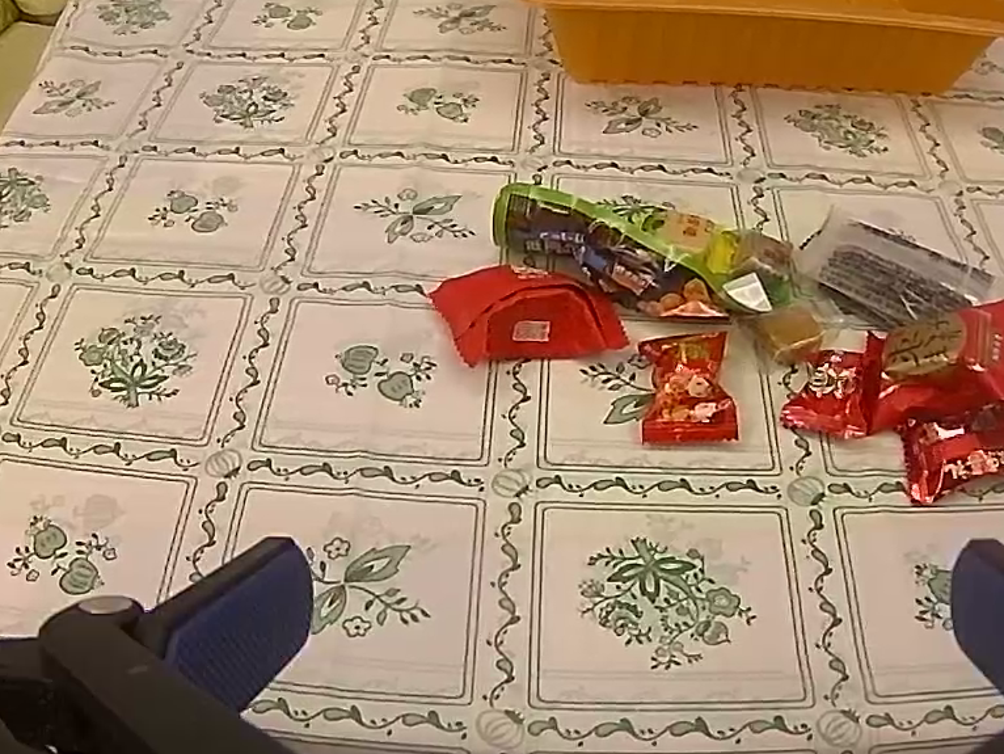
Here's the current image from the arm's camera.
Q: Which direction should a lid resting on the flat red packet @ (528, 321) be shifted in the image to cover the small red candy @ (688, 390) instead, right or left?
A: Right.
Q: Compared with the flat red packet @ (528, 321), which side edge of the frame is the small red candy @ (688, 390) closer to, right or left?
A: Right.
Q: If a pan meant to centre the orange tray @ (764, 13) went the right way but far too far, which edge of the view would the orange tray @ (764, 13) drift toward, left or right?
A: Left.
